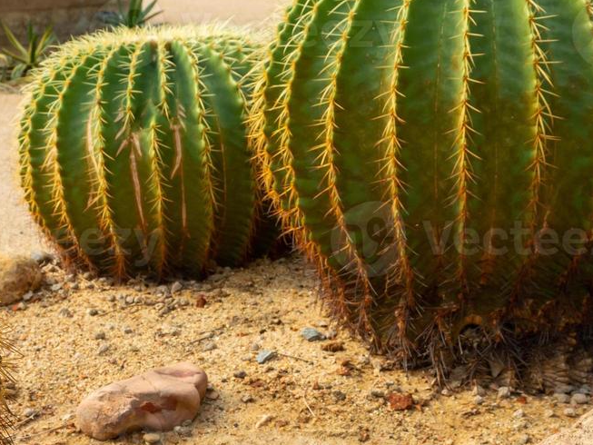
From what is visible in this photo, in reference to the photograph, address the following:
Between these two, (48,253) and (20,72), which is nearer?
(48,253)

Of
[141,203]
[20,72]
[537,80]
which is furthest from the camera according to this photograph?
[20,72]

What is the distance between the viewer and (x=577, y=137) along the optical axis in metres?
2.73

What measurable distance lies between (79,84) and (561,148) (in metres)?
1.56

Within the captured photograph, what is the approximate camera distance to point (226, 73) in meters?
3.65

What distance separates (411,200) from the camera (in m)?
2.80

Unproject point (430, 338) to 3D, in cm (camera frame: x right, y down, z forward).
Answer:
(33, 29, 301)

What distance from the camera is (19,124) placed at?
3746 mm

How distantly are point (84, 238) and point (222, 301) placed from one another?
1.57ft

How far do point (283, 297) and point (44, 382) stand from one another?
827 mm

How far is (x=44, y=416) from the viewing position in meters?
2.90

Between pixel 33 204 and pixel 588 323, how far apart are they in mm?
1712

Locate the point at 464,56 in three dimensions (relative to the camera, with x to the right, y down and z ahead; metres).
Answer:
(0.36, -0.36, 2.69)

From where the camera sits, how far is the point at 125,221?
3.62m

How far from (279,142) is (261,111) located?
10 cm

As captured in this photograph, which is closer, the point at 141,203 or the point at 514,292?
the point at 514,292

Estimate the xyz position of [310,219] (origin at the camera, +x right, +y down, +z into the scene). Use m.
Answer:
(0.03, -0.01, 2.96)

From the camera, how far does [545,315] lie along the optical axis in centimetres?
297

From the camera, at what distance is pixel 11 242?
4383 millimetres

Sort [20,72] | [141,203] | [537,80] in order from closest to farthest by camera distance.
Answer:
[537,80], [141,203], [20,72]

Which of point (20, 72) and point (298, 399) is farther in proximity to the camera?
point (20, 72)

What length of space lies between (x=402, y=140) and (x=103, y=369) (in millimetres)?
1032

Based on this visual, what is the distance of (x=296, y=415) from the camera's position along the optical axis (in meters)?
2.90
